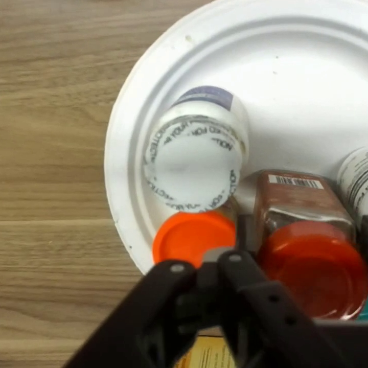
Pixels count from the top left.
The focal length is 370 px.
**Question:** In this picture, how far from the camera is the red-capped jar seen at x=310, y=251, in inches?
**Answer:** 5.3

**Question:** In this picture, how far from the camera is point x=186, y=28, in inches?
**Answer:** 7.7

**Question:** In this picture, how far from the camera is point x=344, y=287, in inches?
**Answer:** 5.4

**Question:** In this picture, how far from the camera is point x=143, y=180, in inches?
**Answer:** 9.4

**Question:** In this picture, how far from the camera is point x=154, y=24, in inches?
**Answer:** 8.6

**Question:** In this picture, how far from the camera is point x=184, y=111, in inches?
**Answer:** 6.4

